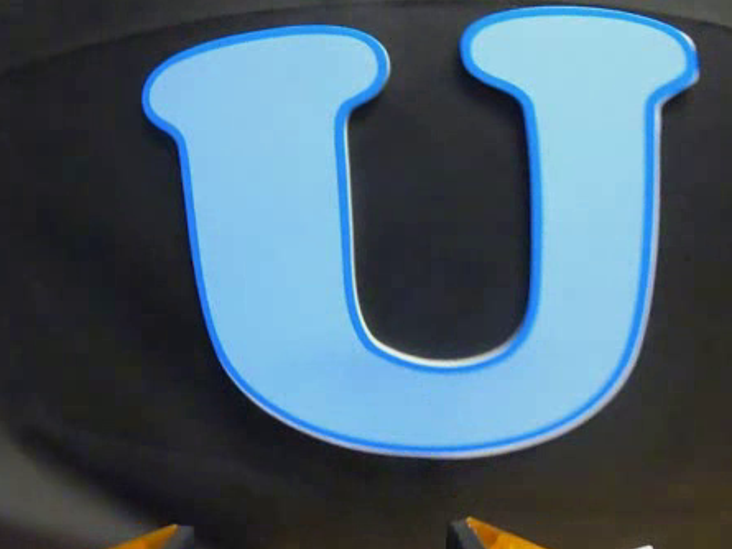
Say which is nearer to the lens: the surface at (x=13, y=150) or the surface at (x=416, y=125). surface at (x=416, y=125)
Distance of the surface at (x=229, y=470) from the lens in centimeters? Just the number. 41.5
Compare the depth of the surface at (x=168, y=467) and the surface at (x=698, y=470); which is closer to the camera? surface at (x=698, y=470)
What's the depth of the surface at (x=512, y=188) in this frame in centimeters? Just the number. 28.8
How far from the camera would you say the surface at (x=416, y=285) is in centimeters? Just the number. 31.8
